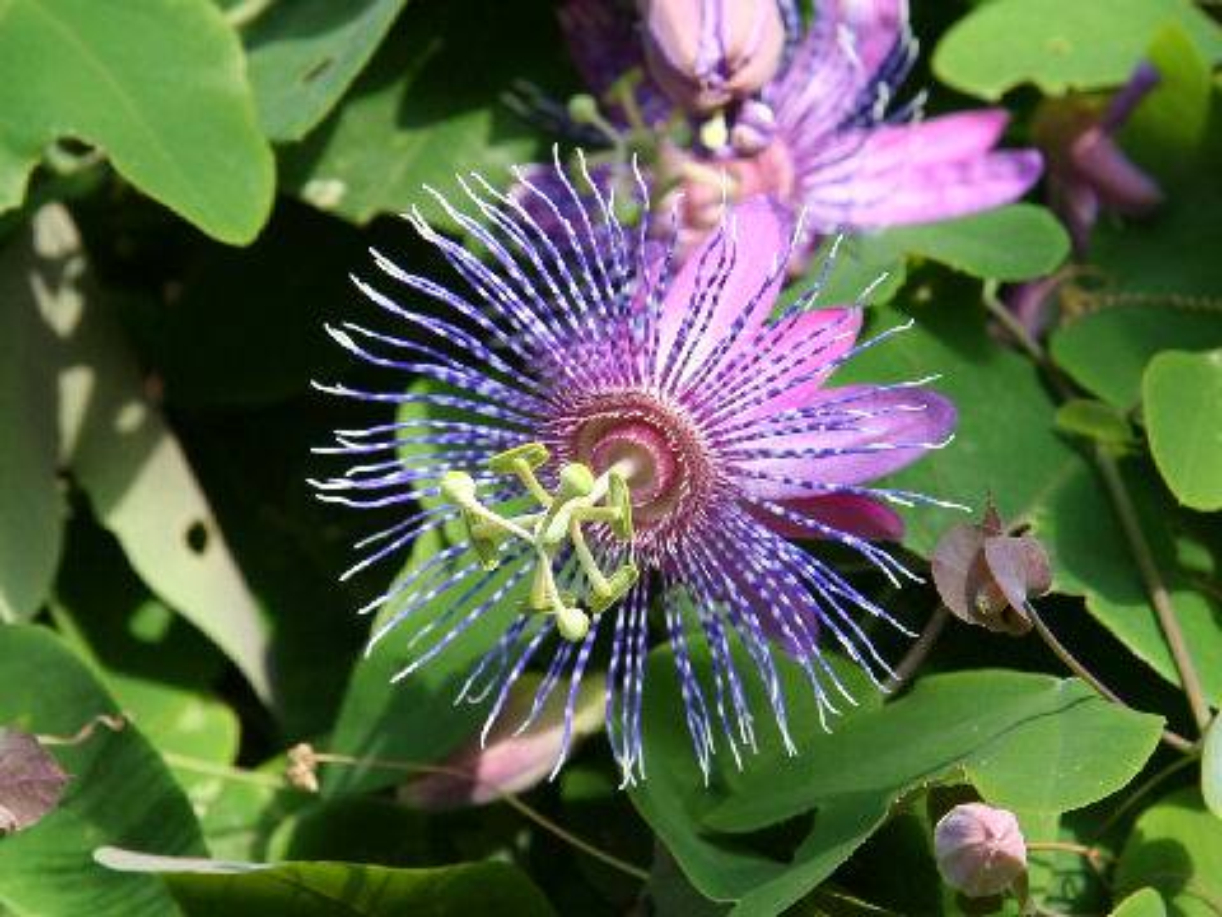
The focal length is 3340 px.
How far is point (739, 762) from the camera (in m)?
0.39
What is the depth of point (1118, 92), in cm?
45.3
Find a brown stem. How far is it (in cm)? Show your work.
Location: (1126, 523)
Edge pixels: (989, 294), (1207, 722)
Apparent size = sqrt((1207 - 989)**2 + (722 - 294)**2) = 480 px
Physical size ~ 6.0 cm
Depth = focal length * physical size / apparent size = 3340 * 6.0 / 480 = 41.8 cm
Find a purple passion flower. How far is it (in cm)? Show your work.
Location: (627, 462)
Edge pixels: (357, 284), (897, 625)
Apparent size = sqrt((897 - 357)**2 + (625 - 284)**2) = 639 px
Physical size ~ 7.6 cm
Depth = focal length * physical size / apparent size = 3340 * 7.6 / 639 = 39.7 cm
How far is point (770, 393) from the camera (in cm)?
39.1
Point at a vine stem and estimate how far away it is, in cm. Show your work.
Location: (413, 767)
Edge pixels: (164, 752), (647, 874)
Apparent size = sqrt((647 - 164)**2 + (874 - 752)**2) = 498 px
Physical size ~ 6.6 cm
Depth = focal length * physical size / apparent size = 3340 * 6.6 / 498 = 44.3 cm
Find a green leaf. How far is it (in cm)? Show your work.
Location: (138, 459)
Edge pixels: (36, 215), (266, 699)
Apparent size = sqrt((266 - 36)**2 + (699 - 215)**2) = 536 px
Physical size ~ 7.4 cm
Depth = focal length * physical size / apparent size = 3340 * 7.4 / 536 = 46.1 cm
